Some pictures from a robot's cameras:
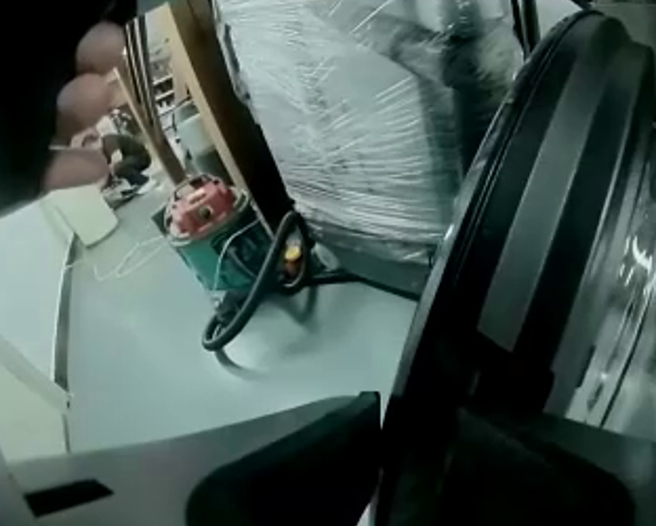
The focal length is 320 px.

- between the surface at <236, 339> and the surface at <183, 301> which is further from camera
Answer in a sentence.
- My answer is the surface at <183, 301>.
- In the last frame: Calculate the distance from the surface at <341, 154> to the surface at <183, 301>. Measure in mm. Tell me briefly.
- Around 1116mm, point to point.
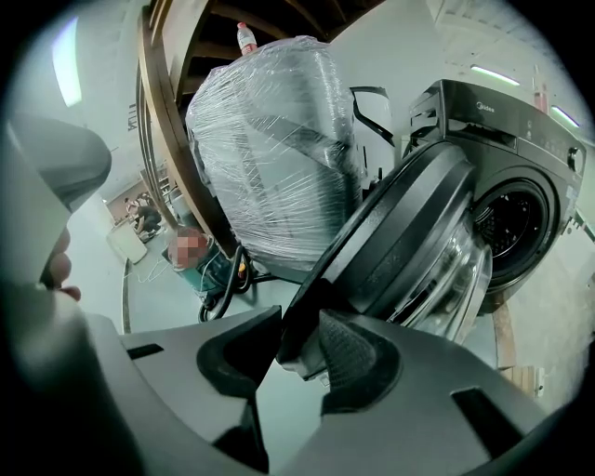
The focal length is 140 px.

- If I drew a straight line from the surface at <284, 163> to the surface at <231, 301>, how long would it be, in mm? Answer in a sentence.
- I get 871mm.
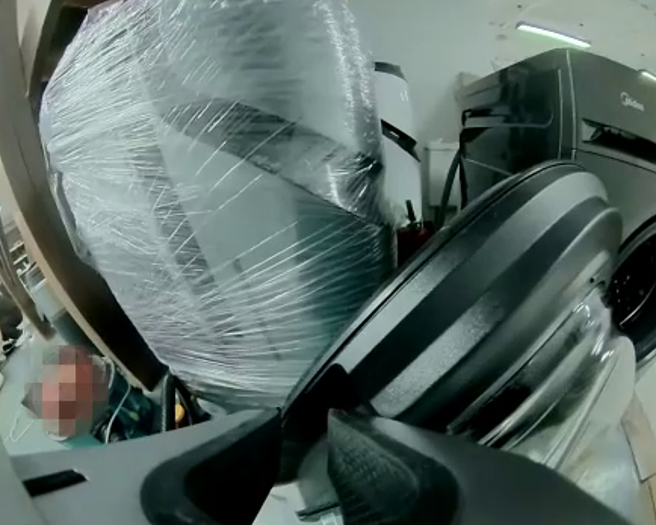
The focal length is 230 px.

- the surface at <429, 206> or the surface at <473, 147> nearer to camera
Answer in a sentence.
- The closer one is the surface at <473, 147>.
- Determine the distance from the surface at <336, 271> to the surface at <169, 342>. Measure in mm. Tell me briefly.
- Looks like 436mm.
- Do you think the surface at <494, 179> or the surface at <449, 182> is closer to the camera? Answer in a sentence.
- That would be the surface at <494, 179>.
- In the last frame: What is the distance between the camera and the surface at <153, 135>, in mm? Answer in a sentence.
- It's roughly 249mm from the lens.
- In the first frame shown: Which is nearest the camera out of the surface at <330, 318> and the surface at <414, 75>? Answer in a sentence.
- It's the surface at <414, 75>.
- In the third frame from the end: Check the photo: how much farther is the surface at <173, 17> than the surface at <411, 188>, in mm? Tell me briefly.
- 299mm.
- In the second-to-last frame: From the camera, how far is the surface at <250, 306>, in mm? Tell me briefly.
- Estimated at 793mm.
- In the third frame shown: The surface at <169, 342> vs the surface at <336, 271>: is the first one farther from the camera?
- yes
